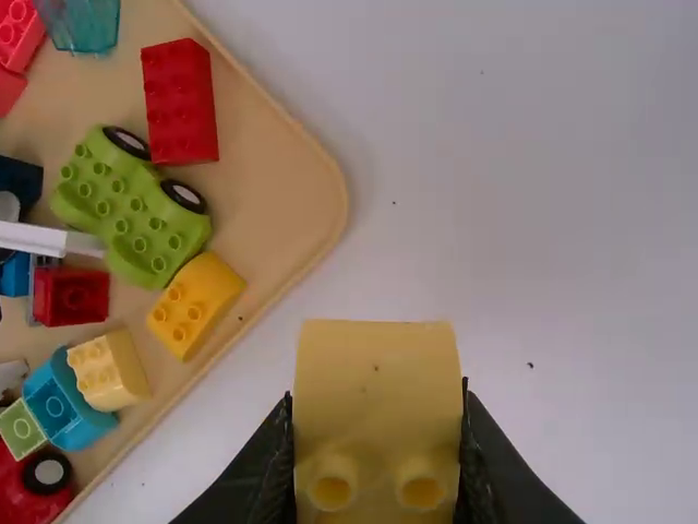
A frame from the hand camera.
distance from the yellow block @ (378,361) to pixel (105,55) is roughly 28.7 centimeters
The estimated depth of the yellow block @ (378,361) from the camera is 8.1 centimeters.
Between pixel (661,313) and pixel (248,221), the lens is nearest to pixel (661,313).
The distance of pixel (262,296) from pixel (596,394) is about 18.7 centimeters.
The estimated depth of pixel (105,55) from the camera is 26.4 centimeters.
